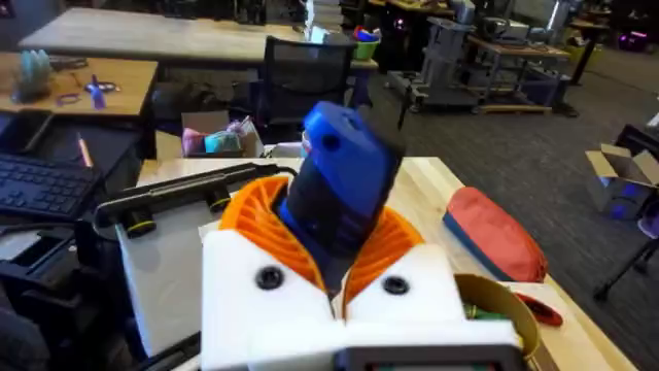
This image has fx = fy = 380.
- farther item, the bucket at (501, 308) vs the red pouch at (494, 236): The red pouch
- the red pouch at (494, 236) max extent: 23 cm
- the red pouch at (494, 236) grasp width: 10 cm
